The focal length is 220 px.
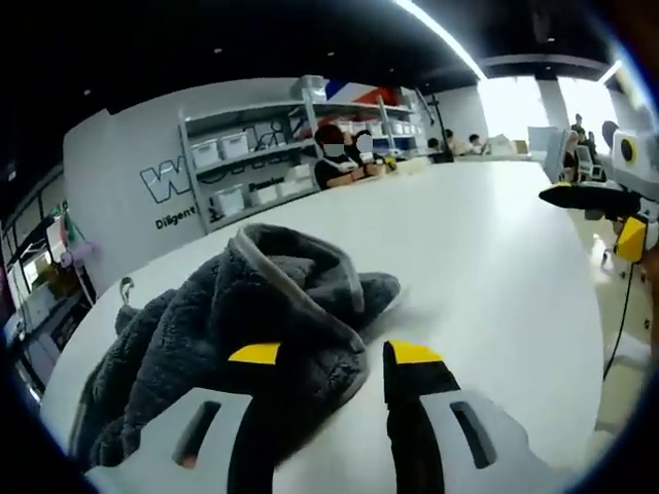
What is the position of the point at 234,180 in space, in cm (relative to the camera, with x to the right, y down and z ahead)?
(-124.4, -83.1, 247.5)

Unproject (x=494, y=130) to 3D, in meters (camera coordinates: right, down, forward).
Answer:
(3.915, -2.812, 3.630)

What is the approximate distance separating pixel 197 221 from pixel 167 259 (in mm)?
1888

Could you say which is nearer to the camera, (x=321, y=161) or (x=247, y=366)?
(x=247, y=366)

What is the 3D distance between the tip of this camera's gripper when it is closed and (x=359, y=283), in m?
0.049

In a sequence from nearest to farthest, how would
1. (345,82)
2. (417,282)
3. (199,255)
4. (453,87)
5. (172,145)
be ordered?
(417,282)
(199,255)
(172,145)
(345,82)
(453,87)

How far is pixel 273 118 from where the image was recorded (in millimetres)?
2652

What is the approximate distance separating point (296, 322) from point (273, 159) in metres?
3.032

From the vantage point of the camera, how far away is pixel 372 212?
0.511 m

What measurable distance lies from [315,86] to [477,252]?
3004 mm

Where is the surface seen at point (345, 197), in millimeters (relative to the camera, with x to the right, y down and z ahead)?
(49, -192, 837)

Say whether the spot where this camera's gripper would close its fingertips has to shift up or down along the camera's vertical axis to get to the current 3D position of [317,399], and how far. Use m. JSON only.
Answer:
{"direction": "down", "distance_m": 0.036}

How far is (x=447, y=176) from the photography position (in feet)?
2.676

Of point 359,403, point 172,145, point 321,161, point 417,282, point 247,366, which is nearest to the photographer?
point 247,366

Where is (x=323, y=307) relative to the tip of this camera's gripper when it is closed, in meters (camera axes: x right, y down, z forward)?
(-0.004, -0.008, 0.023)

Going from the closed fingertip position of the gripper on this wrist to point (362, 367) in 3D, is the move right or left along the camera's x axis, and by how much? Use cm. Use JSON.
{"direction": "right", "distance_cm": 2.2}

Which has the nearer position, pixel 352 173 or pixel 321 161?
pixel 352 173

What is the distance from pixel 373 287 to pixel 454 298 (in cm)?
7.4

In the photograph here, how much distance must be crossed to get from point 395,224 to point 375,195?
1.217ft

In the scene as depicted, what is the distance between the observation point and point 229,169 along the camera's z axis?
240.2 centimetres

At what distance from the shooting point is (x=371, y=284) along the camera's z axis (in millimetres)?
171

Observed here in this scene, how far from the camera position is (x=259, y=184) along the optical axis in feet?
8.904

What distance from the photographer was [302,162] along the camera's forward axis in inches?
120.12

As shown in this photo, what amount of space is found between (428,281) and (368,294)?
2.99 inches

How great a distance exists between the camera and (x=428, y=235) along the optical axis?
304 mm

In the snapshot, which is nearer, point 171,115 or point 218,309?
point 218,309

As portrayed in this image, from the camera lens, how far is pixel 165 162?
1868mm
